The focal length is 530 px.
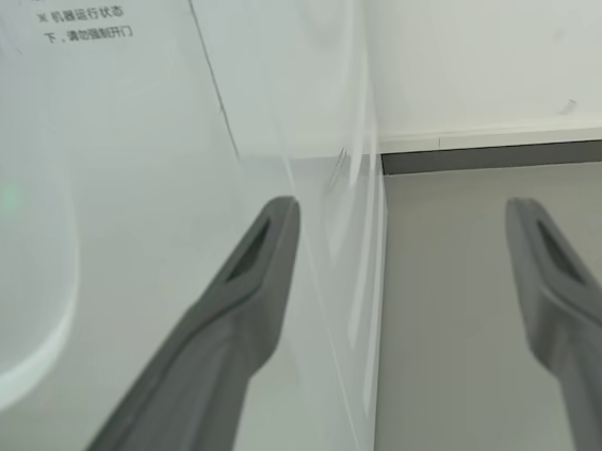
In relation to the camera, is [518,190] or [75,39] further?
[518,190]

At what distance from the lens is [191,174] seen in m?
0.211

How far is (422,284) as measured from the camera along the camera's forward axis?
0.706 meters

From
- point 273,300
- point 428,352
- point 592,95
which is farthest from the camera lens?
point 592,95

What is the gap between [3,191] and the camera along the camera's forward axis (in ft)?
0.860

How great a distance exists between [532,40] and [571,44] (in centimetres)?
5.9

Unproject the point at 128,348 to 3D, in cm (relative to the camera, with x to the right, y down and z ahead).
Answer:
(-8.6, 6.2, 29.2)

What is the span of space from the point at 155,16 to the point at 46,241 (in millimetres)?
149

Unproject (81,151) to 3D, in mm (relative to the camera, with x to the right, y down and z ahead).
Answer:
(-81, -28, 211)

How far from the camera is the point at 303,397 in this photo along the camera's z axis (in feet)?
0.999

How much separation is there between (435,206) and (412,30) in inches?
10.92

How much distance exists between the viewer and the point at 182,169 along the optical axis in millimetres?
210

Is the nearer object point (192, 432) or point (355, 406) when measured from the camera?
point (192, 432)

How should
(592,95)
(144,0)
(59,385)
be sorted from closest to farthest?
(144,0)
(59,385)
(592,95)

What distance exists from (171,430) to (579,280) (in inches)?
2.56

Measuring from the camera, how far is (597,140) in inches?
31.11

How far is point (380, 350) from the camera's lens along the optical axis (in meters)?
0.640

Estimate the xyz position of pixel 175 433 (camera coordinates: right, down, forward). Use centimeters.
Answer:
(-1.5, 2.5, 6.8)

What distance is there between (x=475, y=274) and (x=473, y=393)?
0.179 metres

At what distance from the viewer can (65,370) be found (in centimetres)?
31.2

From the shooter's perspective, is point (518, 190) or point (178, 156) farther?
point (518, 190)

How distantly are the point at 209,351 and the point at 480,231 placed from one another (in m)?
0.735

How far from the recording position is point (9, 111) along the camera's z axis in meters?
0.230
